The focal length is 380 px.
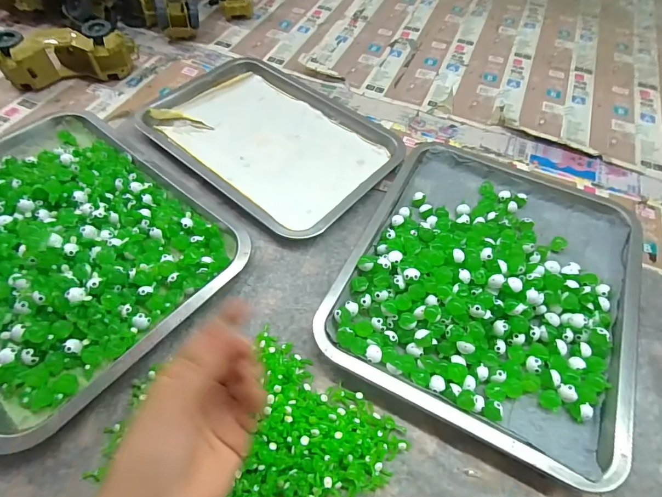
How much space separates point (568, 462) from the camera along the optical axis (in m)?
0.292

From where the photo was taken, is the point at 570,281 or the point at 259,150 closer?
the point at 570,281

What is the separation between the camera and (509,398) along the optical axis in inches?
12.70

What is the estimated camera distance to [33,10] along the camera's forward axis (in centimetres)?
62.0

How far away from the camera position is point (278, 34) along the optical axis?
25.37 inches

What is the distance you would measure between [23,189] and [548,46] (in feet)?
2.562

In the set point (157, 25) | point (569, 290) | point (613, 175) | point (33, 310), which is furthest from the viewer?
point (157, 25)

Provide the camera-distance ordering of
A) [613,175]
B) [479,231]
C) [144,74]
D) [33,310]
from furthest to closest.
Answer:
[144,74] > [613,175] > [479,231] > [33,310]

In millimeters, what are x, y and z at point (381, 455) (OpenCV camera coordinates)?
(39, 159, 295)

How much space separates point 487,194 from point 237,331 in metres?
0.313

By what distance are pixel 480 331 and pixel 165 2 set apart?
644mm

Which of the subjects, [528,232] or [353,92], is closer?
[528,232]

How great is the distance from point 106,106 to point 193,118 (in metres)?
0.126

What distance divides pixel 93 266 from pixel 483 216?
1.304 ft

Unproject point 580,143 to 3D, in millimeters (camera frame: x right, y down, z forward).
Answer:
(335, -141, 513)

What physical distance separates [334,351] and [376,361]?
1.43 inches

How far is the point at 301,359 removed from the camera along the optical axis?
33.6cm

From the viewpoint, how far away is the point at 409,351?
0.337m

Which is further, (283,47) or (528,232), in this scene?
(283,47)

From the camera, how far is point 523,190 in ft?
1.486

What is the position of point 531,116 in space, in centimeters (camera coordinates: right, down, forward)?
(28.6, -18.7, 54.4)

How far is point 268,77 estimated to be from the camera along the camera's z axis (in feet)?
1.860

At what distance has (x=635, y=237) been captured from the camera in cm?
40.2
